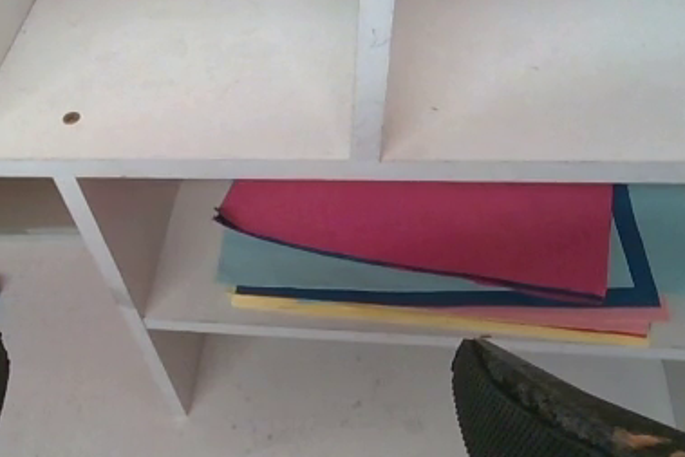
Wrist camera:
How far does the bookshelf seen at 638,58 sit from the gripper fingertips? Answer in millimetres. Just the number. 232
